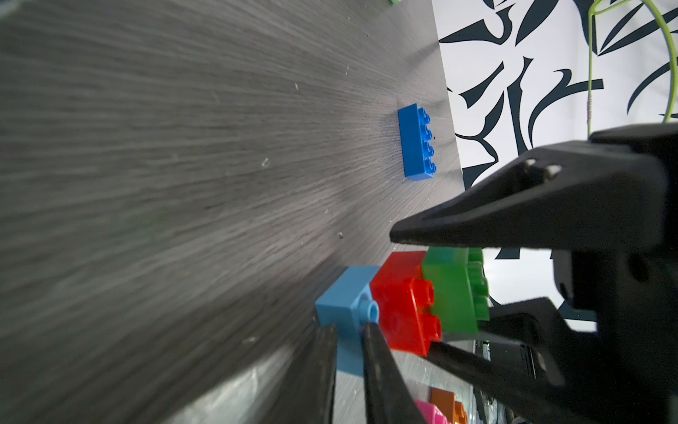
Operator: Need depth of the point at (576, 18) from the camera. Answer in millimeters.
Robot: about 475 mm
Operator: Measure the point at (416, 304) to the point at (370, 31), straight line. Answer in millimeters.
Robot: about 190 mm
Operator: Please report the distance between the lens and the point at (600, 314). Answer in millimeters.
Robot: about 101 mm
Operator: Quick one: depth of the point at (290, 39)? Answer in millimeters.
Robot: about 105 mm
